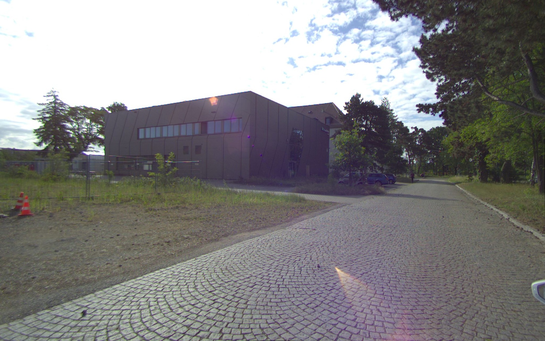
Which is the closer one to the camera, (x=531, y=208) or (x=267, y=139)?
(x=531, y=208)

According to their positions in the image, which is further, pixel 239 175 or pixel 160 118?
pixel 160 118

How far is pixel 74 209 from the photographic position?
8690mm

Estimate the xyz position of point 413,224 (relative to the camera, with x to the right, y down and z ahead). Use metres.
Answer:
(3.98, 1.42, 8.00)

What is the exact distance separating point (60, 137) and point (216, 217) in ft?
301

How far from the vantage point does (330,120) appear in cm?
6880

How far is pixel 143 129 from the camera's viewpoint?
41.9 metres

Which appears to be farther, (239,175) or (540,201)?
(239,175)

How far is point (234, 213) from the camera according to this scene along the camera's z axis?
9.38m

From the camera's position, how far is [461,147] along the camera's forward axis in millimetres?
31130

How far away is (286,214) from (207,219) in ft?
8.47

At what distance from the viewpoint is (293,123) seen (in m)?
42.2

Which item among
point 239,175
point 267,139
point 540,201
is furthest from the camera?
point 267,139

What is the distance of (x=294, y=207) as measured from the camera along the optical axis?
37.5 ft

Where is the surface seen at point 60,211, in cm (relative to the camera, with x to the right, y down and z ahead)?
(-650, 114, 849)

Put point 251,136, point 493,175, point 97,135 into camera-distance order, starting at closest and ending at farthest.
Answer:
point 251,136, point 493,175, point 97,135

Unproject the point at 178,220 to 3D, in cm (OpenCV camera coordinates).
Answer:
(-275, 130, 796)

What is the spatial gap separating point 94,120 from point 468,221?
92465 mm

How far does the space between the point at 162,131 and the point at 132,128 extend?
6.24 metres

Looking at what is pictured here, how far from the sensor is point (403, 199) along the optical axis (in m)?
14.7

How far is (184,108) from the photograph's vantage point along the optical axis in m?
37.5

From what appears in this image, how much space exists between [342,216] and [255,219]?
2.83 m

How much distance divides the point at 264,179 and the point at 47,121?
82.4m
